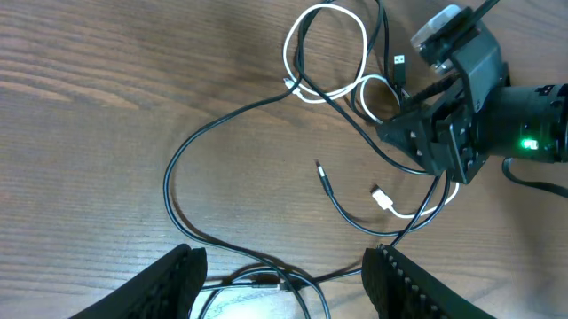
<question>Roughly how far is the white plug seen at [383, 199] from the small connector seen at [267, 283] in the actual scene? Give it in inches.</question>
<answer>6.6</answer>
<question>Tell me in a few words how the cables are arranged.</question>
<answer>Loose, looped and overlapping</answer>
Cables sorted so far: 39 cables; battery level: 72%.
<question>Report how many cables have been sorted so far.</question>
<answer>39 cables have been sorted so far.</answer>
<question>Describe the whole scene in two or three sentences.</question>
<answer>Several black and white cables lie in loose loops across a brown wooden surface, some with their connectors showing. A black mechanical device with a small green light reaches in from the right. Two dark gripper fingers are visible at the bottom edge.</answer>
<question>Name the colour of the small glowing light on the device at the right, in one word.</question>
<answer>Green</answer>
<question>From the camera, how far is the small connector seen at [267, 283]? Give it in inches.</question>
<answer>12.0</answer>
